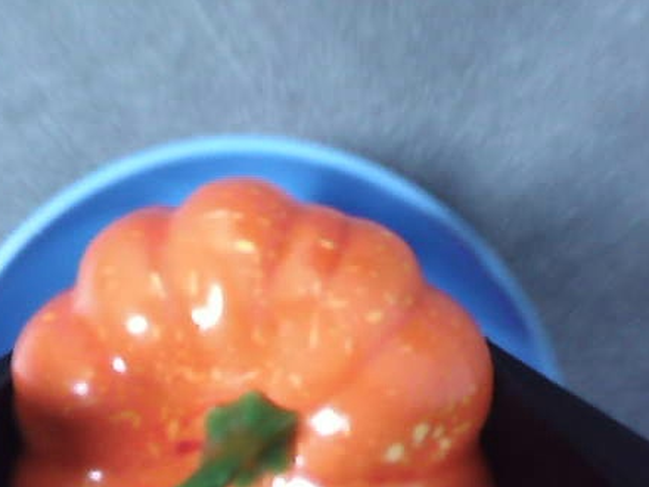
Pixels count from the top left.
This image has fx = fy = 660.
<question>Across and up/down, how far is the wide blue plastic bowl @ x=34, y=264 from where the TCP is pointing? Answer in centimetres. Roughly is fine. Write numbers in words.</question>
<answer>five centimetres to the left, then zero centimetres up</answer>
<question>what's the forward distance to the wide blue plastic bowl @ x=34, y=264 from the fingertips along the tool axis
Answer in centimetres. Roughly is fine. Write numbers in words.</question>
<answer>three centimetres</answer>
